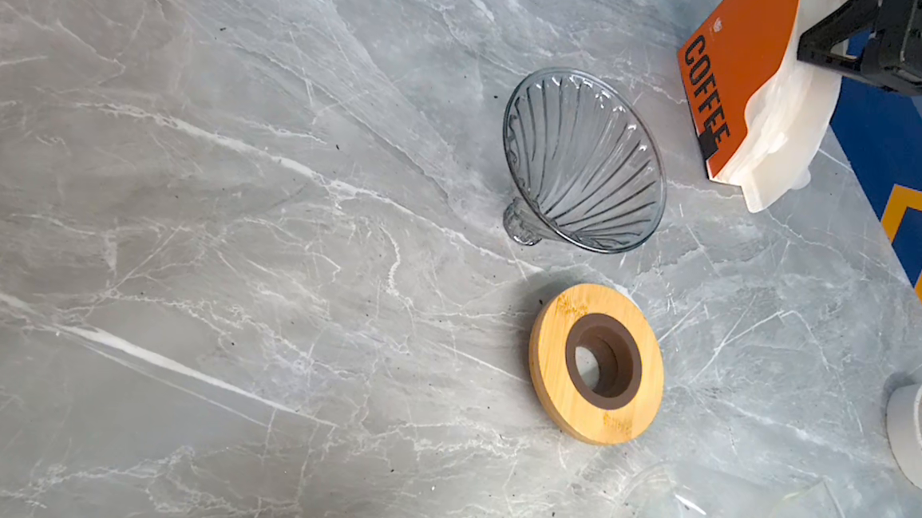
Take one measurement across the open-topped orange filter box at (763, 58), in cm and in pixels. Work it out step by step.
Real span ≈ 12.7 cm
Edge pixels: (695, 33), (840, 87)
Apparent span = √((840 - 695)² + (87 - 33)²) = 155 px
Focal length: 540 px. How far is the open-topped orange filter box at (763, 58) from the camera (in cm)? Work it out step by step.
Depth = focal length · real span / apparent span = 540 · 12.7 / 155 = 44.2 cm
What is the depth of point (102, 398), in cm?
25.4
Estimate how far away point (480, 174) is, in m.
0.38
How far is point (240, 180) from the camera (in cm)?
30.5
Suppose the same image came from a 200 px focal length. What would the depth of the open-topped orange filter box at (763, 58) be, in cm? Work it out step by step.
Depth = focal length · real span / apparent span = 200 · 12.7 / 155 = 16.4 cm
